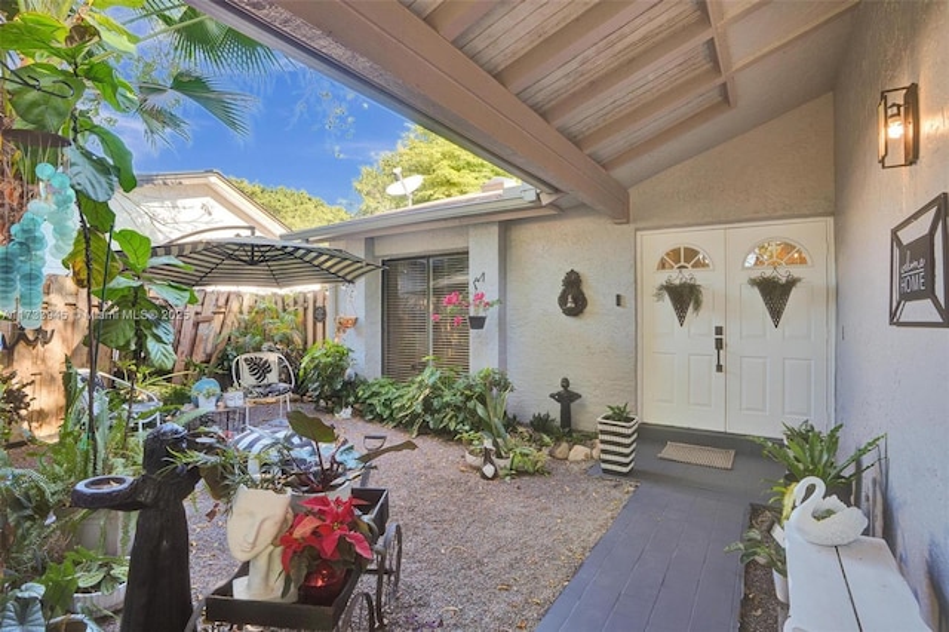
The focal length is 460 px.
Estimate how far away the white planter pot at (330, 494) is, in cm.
176.4
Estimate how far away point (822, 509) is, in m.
1.812
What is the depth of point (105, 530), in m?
2.480
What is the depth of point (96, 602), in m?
2.205
